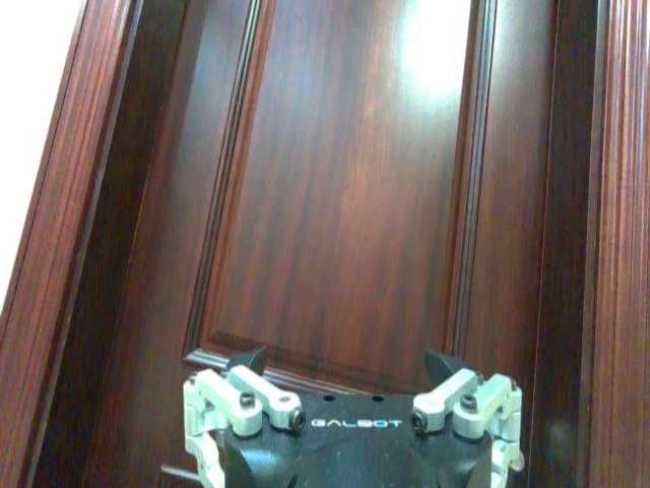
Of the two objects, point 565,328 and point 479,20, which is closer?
point 565,328

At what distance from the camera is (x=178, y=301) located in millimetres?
519

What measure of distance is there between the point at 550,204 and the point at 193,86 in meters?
0.60

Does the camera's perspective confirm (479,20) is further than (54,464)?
Yes

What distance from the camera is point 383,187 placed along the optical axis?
0.56 meters

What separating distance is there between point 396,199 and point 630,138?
318 mm

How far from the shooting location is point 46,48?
477 millimetres

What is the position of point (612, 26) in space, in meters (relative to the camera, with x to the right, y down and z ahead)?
(0.412, -0.242, 0.477)

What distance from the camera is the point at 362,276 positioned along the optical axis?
53.6 centimetres

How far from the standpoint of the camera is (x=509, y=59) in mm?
577

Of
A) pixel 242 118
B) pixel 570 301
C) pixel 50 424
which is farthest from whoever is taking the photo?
pixel 242 118

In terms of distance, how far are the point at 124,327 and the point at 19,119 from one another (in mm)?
258

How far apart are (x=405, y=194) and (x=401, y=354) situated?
19.5 cm

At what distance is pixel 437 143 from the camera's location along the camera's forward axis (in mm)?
564

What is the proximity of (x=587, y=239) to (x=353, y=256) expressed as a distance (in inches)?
12.89

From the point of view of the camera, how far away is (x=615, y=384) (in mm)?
406

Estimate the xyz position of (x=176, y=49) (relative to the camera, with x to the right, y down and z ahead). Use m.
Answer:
(-0.255, -0.253, 0.555)

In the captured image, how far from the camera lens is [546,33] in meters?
0.58

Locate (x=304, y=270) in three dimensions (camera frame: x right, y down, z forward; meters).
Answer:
(-0.039, 0.025, 0.537)

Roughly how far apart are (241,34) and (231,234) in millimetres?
267

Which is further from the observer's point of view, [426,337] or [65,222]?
[426,337]

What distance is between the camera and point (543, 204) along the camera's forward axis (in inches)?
21.35

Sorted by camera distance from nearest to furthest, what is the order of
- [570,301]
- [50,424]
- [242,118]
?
1. [50,424]
2. [570,301]
3. [242,118]
